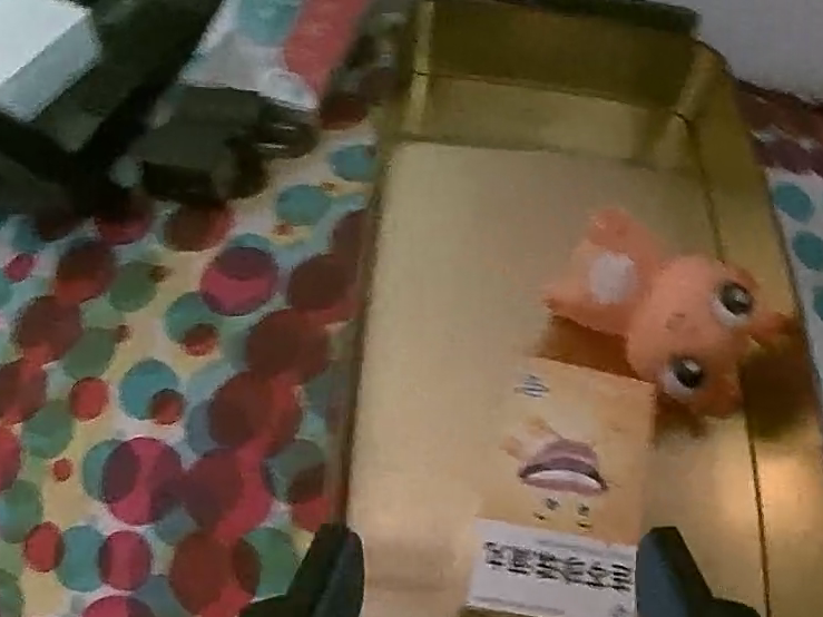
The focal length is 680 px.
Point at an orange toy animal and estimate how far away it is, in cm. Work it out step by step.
Location: (688, 319)
Opposite edges: (577, 248), (744, 359)
Size in the image = √((744 - 577)² + (359 - 248)²) = 201 px
Physical size ≈ 7.0 cm
Depth = focal length · physical size / size in the image = 680 · 7.0 / 201 = 23.7 cm
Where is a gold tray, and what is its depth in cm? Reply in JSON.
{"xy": [521, 118], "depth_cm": 31.6}
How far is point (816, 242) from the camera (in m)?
0.32
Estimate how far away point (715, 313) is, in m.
0.22
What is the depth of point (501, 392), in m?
0.25
